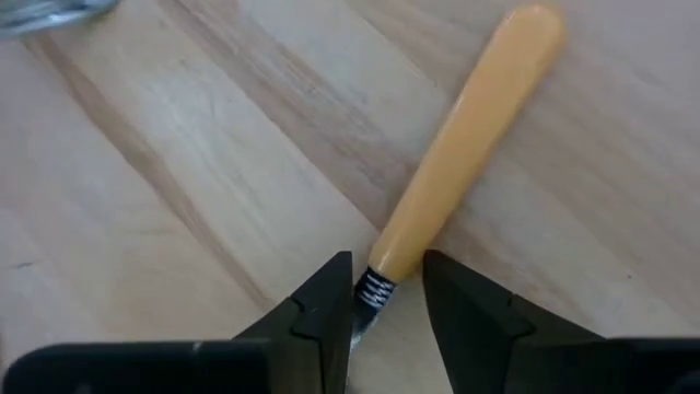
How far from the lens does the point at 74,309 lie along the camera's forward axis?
0.13m

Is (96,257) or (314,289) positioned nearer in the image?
(314,289)

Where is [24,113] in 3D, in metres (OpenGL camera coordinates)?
(-0.124, 0.033, -0.133)

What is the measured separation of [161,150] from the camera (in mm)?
126

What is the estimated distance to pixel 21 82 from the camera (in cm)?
13.3

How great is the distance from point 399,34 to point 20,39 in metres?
0.14

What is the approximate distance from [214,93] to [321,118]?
4.0 centimetres

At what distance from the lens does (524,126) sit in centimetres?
11.2

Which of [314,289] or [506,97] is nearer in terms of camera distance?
[314,289]

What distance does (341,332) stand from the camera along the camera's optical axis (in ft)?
0.26

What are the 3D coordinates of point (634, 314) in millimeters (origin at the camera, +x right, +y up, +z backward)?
(86, -34, -106)

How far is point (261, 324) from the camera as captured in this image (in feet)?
0.21

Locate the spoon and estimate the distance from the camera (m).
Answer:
(459, 159), 0.105 m

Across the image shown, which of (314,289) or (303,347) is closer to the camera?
(303,347)

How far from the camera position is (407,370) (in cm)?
11.2

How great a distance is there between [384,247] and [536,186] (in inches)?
2.05

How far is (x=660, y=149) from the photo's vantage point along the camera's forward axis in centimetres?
10.8

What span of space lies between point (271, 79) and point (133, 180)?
6.1 cm
